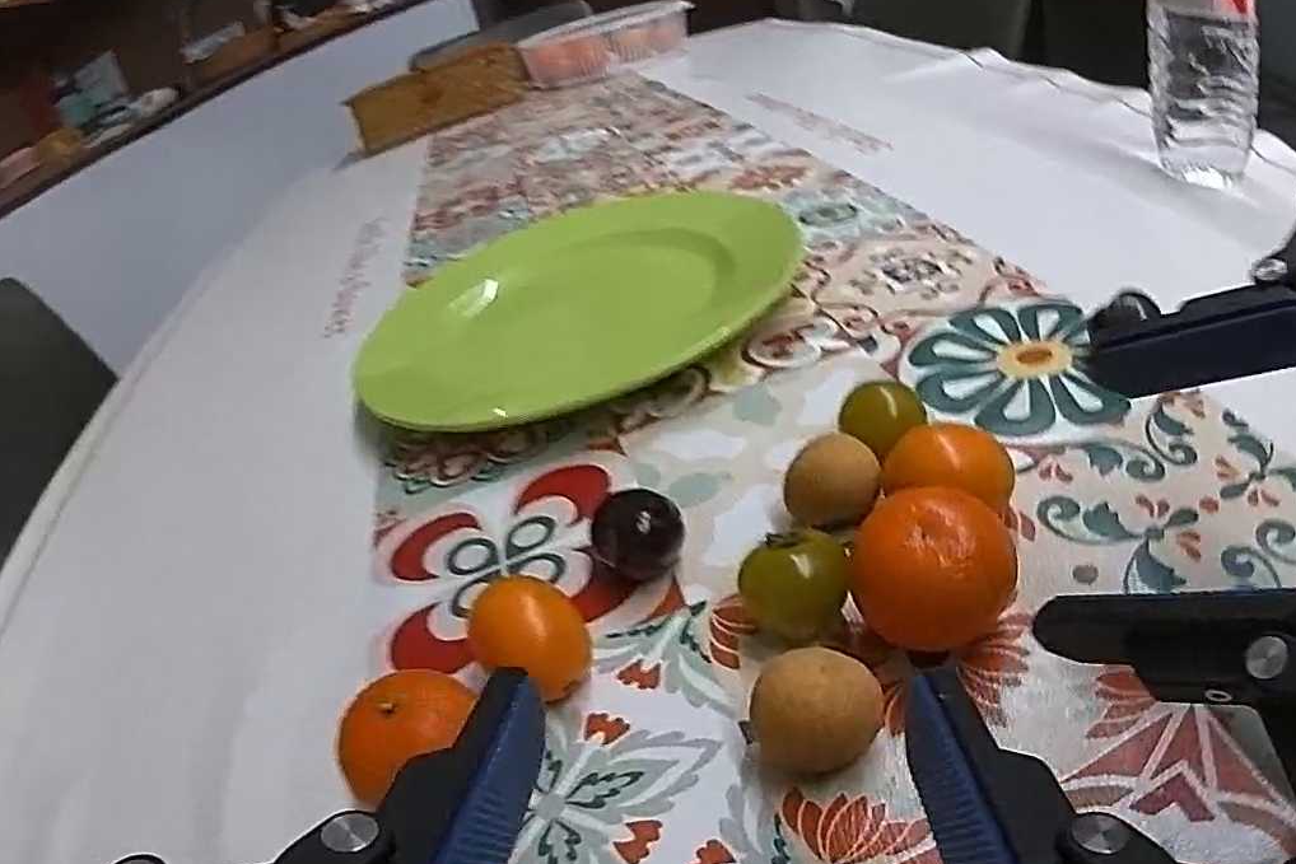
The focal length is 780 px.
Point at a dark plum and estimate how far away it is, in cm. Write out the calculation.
Position in the image: (638, 536)
Opposite edges: (618, 576), (656, 491)
Apparent span = sqrt((656 - 618)^2 + (576 - 491)^2) = 93 px
Physical span: about 2.6 cm
Depth = focal length * physical span / apparent span = 780 * 2.6 / 93 = 21.8 cm
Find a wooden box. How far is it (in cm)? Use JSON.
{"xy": [434, 97], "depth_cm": 96.6}
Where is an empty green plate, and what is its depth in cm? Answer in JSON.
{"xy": [581, 307], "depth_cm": 36.8}
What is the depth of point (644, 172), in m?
0.54
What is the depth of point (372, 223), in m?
0.65
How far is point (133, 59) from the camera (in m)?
1.54
